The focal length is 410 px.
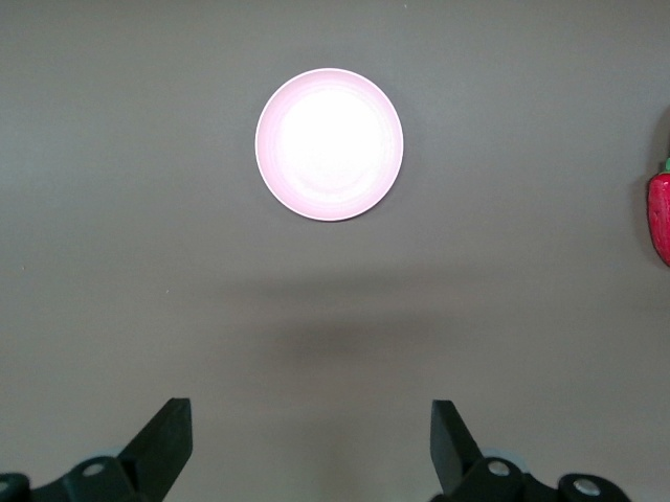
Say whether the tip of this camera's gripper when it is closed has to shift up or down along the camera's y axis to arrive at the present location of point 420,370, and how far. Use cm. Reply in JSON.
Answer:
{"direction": "down", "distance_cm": 11.2}

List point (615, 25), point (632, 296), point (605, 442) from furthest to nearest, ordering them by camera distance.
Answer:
point (605, 442)
point (632, 296)
point (615, 25)

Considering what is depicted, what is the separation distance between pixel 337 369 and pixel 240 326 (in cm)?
16.1

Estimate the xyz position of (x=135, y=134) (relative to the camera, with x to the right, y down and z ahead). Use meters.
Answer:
(-0.287, -0.172, 0.570)

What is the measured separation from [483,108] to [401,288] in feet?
0.89

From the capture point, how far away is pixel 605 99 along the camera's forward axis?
0.54 metres

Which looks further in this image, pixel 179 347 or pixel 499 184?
pixel 179 347

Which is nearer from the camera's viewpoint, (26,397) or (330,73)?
(330,73)

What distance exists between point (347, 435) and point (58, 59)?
690 millimetres

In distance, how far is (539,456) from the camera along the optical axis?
0.63m

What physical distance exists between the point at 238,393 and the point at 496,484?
23.19 inches

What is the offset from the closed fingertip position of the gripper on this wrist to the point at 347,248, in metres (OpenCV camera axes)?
(0.023, -0.073, 0.421)

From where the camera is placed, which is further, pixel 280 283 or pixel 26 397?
pixel 26 397

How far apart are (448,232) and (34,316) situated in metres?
0.64

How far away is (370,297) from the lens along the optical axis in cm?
59.6

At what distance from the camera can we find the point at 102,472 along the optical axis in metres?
0.10

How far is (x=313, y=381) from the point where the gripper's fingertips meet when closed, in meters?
0.48

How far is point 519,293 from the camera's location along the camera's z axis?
1.923 feet

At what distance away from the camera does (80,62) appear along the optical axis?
0.56 meters

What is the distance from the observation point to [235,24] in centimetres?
54.1

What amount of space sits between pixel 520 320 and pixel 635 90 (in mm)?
345

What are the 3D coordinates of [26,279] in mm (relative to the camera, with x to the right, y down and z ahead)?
(-476, 37, 614)

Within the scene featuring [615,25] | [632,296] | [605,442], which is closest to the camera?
[615,25]

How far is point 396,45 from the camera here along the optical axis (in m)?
0.54

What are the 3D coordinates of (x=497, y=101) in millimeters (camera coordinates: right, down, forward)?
(215, -207, 544)

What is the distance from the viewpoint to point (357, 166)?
559mm

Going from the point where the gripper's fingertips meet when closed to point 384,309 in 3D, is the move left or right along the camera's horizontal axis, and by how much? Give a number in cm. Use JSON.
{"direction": "right", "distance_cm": 7.9}
